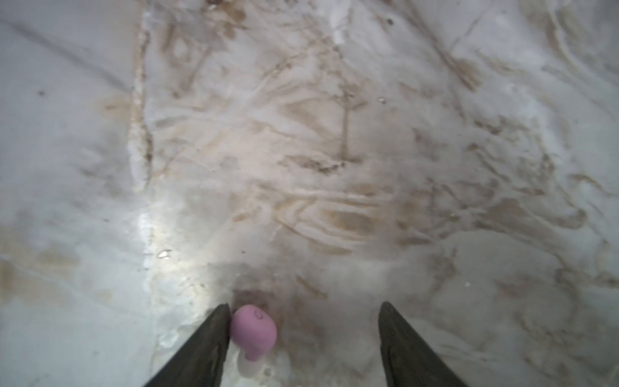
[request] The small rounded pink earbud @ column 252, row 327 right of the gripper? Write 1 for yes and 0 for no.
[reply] 0
